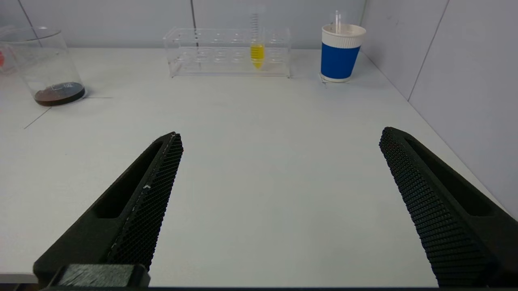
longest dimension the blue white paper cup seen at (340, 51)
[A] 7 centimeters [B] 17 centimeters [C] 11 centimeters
[C] 11 centimeters
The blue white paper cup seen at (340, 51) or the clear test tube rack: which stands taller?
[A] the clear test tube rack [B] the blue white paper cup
[B] the blue white paper cup
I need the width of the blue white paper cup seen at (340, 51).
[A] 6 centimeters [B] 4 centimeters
[A] 6 centimeters
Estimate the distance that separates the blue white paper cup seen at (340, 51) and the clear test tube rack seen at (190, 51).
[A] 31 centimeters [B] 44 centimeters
[A] 31 centimeters
